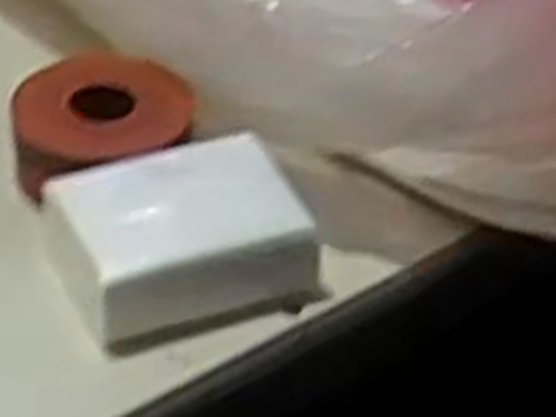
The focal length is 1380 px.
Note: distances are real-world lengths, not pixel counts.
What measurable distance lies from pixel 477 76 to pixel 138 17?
0.213 metres

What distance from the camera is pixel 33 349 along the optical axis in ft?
2.175

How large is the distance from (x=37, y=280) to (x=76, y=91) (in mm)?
108

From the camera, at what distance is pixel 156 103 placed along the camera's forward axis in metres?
0.737

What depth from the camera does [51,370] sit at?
0.649m

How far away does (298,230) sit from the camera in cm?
68.0

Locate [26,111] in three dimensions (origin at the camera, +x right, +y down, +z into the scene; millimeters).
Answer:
(-133, -51, 723)

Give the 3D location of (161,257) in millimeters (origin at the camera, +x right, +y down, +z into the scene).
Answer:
(-55, 23, 649)

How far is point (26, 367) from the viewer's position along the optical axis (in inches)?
25.66

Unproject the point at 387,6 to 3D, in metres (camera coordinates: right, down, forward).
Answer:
(0.071, -0.131, 0.905)

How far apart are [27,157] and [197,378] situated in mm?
153

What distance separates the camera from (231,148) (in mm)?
721

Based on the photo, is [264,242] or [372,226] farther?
[372,226]

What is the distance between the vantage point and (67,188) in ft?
2.244

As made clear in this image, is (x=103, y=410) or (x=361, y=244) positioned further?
(x=361, y=244)

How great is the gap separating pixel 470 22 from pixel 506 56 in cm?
2.5

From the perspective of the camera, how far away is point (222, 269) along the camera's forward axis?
670 millimetres

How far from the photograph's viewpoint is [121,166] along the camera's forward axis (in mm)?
698

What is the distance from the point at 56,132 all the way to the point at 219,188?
94 mm

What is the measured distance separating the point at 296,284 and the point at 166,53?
6.34 inches
